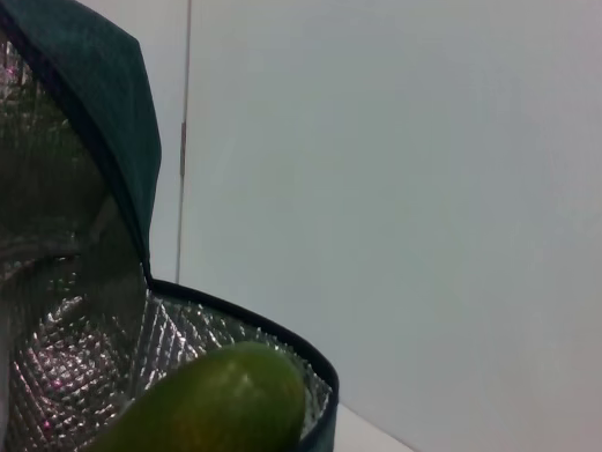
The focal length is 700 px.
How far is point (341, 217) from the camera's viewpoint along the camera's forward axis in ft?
1.297

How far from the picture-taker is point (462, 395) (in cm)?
36.0

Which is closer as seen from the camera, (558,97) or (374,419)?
(558,97)

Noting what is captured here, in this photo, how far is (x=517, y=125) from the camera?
1.004 feet

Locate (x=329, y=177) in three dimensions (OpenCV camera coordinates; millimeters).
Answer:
(16, -28, 396)

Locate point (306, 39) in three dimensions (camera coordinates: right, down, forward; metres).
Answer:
(0.003, -0.102, 0.387)

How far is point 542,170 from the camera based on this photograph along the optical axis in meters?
0.301

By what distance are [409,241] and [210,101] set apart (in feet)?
0.574

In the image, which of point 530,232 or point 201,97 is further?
point 201,97

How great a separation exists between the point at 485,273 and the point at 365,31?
13.6cm

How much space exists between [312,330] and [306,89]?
5.80 inches

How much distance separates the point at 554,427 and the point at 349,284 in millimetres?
133

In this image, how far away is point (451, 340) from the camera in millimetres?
357

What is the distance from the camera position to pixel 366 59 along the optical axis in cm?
35.9

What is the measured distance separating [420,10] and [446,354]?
0.172m

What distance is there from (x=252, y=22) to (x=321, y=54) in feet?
0.197

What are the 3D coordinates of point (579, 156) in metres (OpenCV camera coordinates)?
(0.116, -0.029, 0.288)

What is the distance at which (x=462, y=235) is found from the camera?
1.109ft

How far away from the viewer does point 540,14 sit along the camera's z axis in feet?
0.948

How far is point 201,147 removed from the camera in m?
0.477

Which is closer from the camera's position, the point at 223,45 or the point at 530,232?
the point at 530,232
